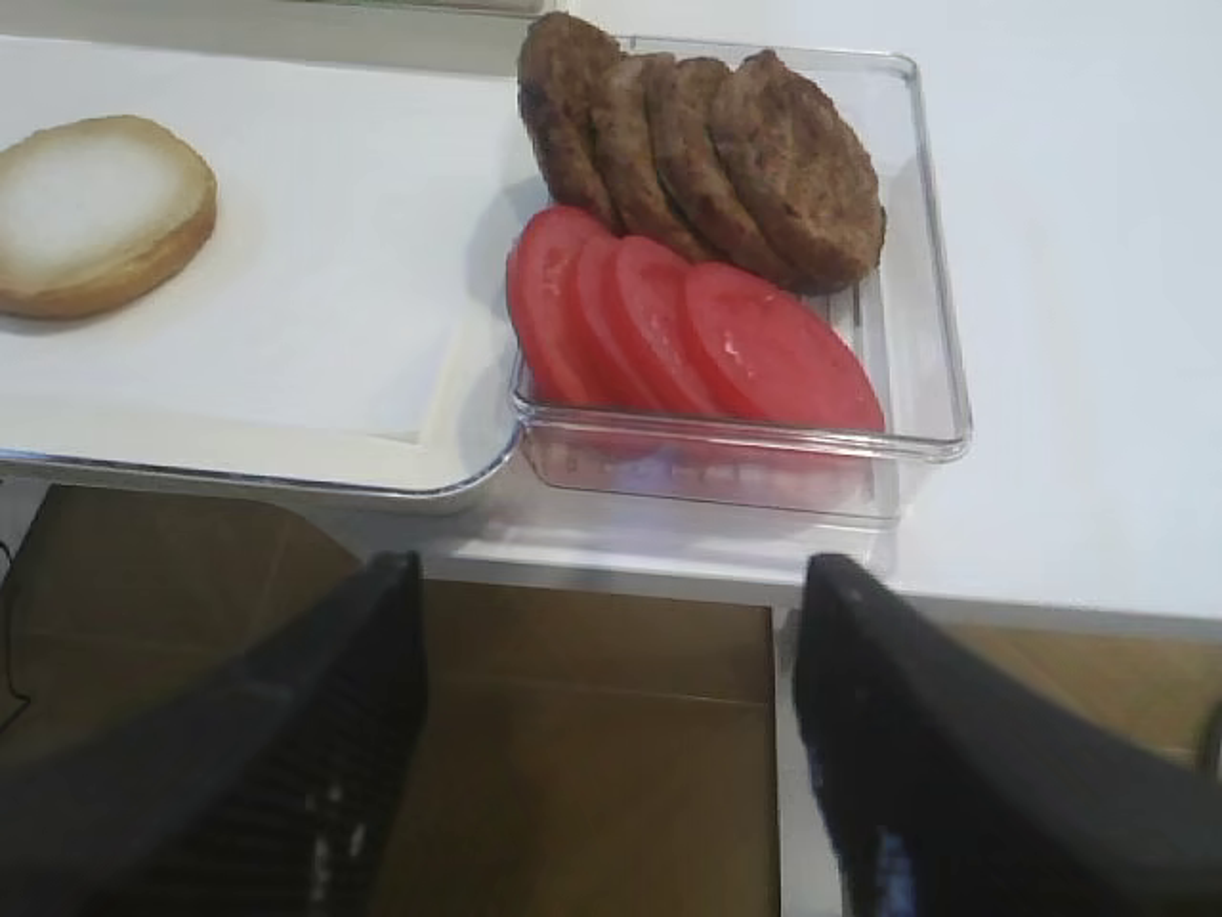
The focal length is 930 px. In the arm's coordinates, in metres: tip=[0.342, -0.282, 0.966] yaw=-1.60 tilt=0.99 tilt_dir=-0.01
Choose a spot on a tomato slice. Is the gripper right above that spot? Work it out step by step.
Tomato slice: at (646, 272)
Where the gripper would land: (630, 856)
Error right in the picture ≈ 0.007 m
Error up in the picture ≈ 0.161 m
Picture right, in the arm's axes = (cos(yaw), sin(yaw)) = (cos(-1.60), sin(-1.60)) = (-0.029, -1.000)
Picture up, in the arm's axes = (-sin(yaw), cos(yaw)) = (1.000, -0.029)
Move = error right · picture right + error up · picture up = 0.007 · (-0.029, -1.000) + 0.161 · (1.000, -0.029) = (0.161, -0.012) m
New position = tip + move = (0.342, -0.282) + (0.161, -0.012) = (0.503, -0.294) m
Length of the move = √(0.161² + (-0.012)²) = 0.161 m
Lined up (within 0.02 m)? 0.161 ≥ 0.02, so no
